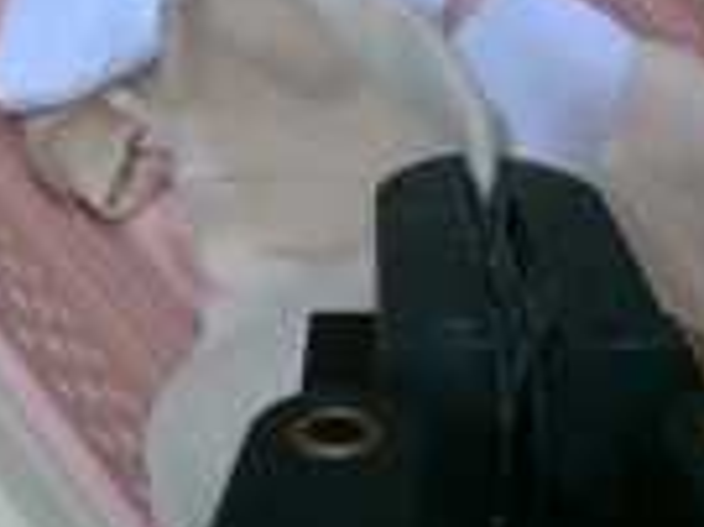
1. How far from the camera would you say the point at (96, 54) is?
321 millimetres
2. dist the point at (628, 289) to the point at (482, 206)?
31 millimetres
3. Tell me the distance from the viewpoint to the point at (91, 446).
243 millimetres
